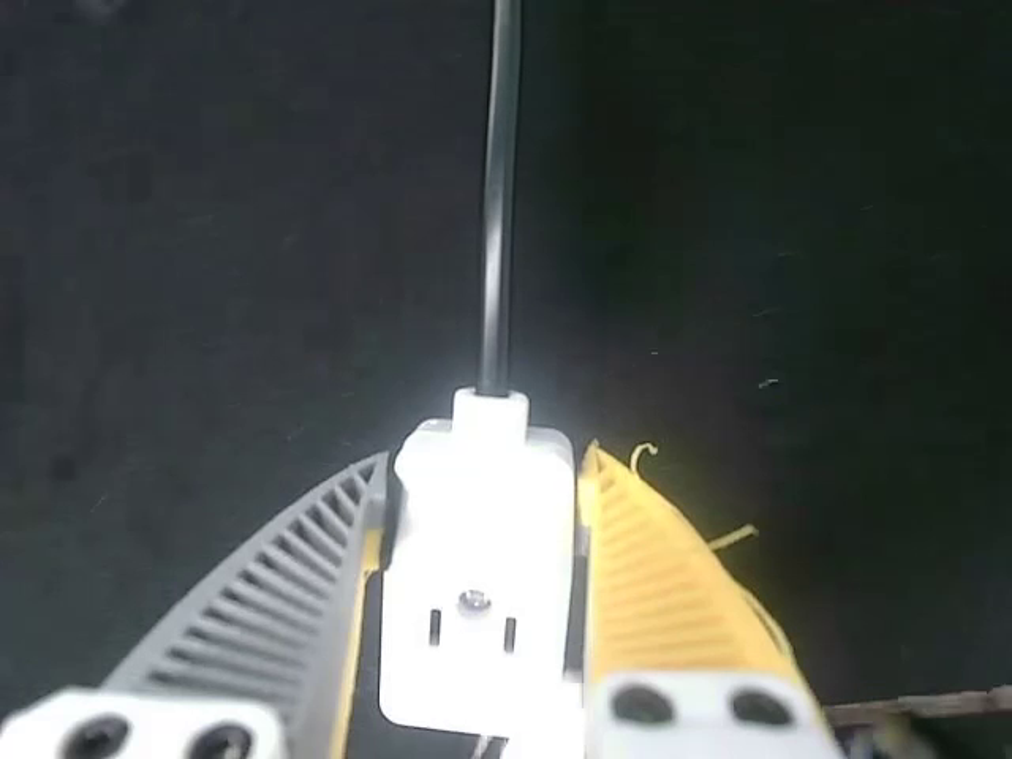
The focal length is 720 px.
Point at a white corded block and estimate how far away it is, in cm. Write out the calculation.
Pixel: (479, 576)
Endpoints: (393, 554), (571, 570)
Apparent size = √((571 - 393)² + (570 - 554)²) = 179 px
True size ≈ 3.1 cm
Depth = focal length · true size / apparent size = 720 · 3.1 / 179 = 12.5 cm
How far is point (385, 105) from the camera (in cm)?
17.0
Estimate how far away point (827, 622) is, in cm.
24.1
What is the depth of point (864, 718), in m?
0.259
